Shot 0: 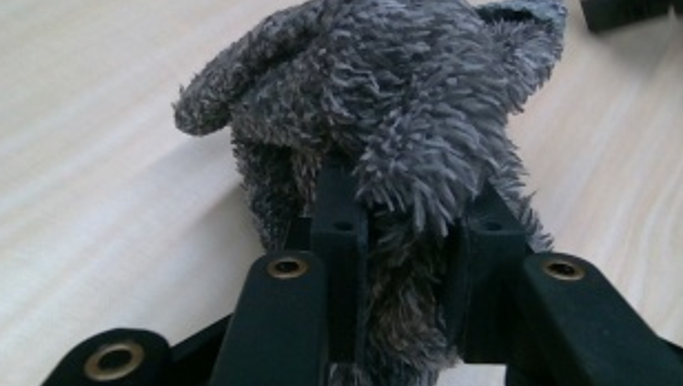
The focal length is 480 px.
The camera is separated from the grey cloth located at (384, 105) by 0.10m.
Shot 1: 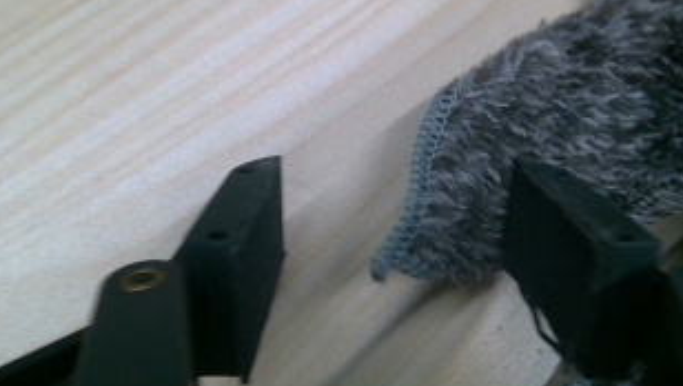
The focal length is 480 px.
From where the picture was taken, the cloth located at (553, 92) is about 0.10m away.
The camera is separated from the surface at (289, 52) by 0.13m.
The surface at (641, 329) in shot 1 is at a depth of 0.07m.
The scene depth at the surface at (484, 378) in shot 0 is 0.16m.
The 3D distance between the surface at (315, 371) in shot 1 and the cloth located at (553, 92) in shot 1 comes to 0.08m.
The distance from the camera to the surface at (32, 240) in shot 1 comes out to 0.11m.
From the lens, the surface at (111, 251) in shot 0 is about 0.16m away.
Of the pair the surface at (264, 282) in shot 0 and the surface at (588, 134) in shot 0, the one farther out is the surface at (588, 134) in shot 0.
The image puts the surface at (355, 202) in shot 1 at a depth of 0.12m.
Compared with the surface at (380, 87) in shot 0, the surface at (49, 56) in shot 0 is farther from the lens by 0.11m.
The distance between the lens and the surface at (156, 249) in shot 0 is 0.17m.
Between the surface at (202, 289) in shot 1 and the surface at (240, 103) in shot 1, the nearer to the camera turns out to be the surface at (202, 289) in shot 1.
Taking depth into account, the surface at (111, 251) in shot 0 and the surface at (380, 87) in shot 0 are 0.12m apart.
